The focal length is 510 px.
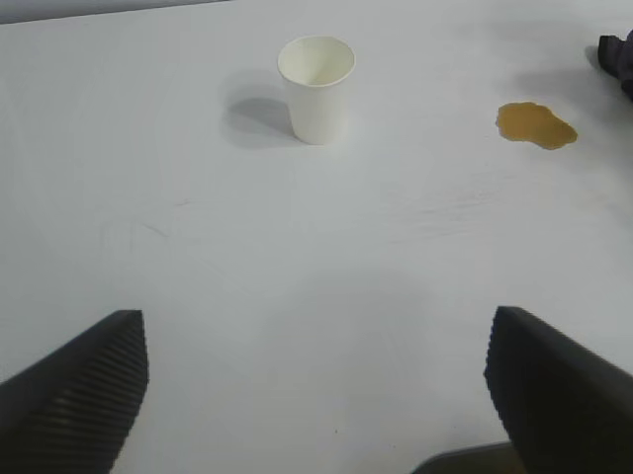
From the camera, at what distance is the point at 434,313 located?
0.39 meters

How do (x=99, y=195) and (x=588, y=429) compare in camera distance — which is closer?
(x=588, y=429)

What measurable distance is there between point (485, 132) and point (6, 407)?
1.643 ft

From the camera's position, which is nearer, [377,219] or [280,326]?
[280,326]

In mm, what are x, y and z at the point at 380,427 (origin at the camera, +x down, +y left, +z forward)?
(136, -38, 344)

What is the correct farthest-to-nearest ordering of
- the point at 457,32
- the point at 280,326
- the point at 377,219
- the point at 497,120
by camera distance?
the point at 457,32
the point at 497,120
the point at 377,219
the point at 280,326

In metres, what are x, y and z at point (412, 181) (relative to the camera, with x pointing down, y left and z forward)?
(-0.041, -0.084, 0.477)

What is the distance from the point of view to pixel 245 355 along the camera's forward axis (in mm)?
376

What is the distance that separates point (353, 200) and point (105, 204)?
225 millimetres

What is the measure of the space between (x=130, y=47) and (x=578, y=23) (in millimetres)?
543

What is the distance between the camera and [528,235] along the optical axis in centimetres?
43.9

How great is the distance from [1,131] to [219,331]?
1.091 ft

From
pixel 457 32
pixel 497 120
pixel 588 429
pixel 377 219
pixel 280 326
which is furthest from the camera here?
pixel 457 32

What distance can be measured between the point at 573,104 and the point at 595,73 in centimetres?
6.4

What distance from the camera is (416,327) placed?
387 millimetres

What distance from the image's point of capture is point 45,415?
81mm

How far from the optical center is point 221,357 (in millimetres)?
374

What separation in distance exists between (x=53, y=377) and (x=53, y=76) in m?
0.59

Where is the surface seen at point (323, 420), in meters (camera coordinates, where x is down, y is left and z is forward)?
(0.133, -0.001, 0.347)

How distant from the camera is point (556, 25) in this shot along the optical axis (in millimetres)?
628

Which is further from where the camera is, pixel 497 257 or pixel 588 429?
pixel 497 257

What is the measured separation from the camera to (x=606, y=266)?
41.9 centimetres

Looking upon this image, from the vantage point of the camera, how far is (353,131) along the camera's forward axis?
0.52 m
